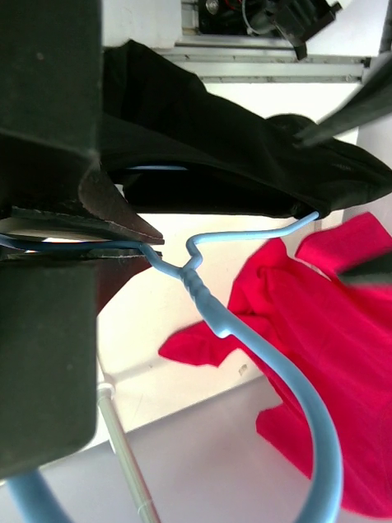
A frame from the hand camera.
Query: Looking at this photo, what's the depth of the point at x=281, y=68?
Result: 564 mm
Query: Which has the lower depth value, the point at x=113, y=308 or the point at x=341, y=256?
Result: the point at x=341, y=256
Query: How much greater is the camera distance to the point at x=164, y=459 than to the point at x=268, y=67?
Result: 134 mm
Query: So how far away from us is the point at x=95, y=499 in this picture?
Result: 614 mm
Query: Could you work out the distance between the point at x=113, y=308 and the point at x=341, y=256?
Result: 395 mm
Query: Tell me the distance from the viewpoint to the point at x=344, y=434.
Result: 538 mm
